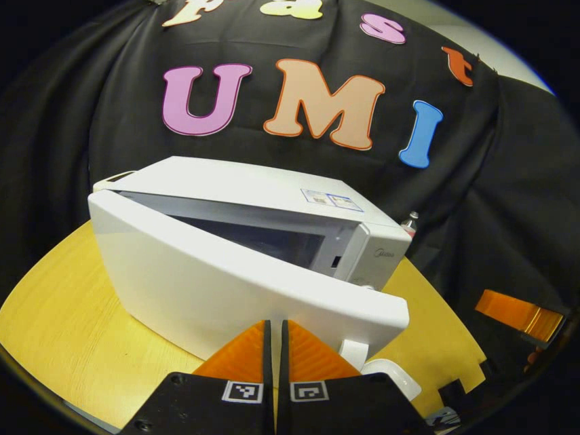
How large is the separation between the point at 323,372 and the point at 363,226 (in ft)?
0.595

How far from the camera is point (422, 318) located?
37.6 centimetres

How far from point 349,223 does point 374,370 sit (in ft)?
0.929

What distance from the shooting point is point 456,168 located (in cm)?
65.4

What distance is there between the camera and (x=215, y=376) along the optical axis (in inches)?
2.70

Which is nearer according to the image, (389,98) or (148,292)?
(148,292)

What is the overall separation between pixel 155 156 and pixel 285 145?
44.4 centimetres

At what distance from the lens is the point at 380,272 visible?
0.805ft

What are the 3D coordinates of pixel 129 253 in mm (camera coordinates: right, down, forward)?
(-150, 36, 160)

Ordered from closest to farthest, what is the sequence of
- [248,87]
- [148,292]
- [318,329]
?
[318,329], [148,292], [248,87]

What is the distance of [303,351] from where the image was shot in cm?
9.7

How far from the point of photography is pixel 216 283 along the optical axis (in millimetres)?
138

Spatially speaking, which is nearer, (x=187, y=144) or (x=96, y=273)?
(x=96, y=273)

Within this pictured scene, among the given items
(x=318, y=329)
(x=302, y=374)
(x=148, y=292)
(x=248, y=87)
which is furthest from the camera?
(x=248, y=87)

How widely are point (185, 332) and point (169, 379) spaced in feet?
0.563

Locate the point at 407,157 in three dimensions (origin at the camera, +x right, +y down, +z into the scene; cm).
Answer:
(40.5, -23.9, 64.6)

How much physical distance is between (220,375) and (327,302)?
0.259ft

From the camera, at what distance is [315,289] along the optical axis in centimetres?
12.9

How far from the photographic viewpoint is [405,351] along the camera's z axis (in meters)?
0.288

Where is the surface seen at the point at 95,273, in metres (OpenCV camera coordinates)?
(-0.409, 0.124, 0.303)

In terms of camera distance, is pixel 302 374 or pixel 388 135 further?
pixel 388 135

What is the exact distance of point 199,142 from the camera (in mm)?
610

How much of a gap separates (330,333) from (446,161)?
0.830 meters
